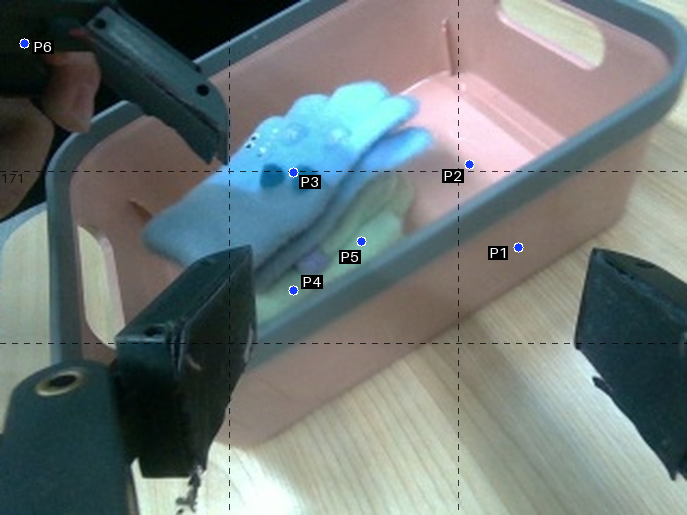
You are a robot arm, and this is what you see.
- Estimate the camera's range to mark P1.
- 195 mm
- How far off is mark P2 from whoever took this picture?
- 278 mm
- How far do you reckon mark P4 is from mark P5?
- 40 mm
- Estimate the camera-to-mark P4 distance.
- 218 mm
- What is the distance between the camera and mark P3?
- 212 mm
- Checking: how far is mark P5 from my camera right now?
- 226 mm
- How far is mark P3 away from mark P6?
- 111 mm
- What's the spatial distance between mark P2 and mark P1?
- 98 mm
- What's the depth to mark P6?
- 117 mm
